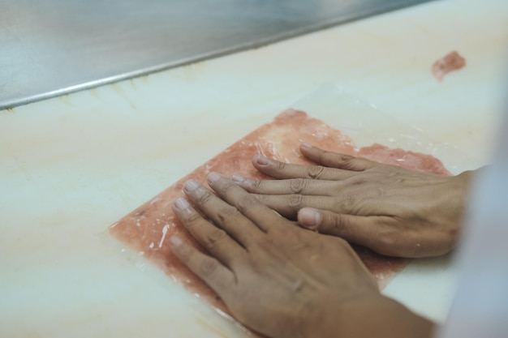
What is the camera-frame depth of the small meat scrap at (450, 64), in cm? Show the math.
Edge pixels: (434, 75), (462, 57)
Real size across the line of sight: about 3.5 cm
Size in pixels = sqrt((462 - 434)^2 + (75 - 57)^2) = 33 px
Focal length: about 770 px
Distance from the camera = focal length * real size / size in pixels = 770 * 3.5 / 33 = 81.7 cm
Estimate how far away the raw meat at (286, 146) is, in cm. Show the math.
Edge pixels: (110, 228), (448, 173)
Real size across the line of sight: about 28.6 cm
Size in pixels = sqrt((448 - 110)^2 + (228 - 173)^2) = 342 px
Distance from the camera = focal length * real size / size in pixels = 770 * 28.6 / 342 = 64.4 cm
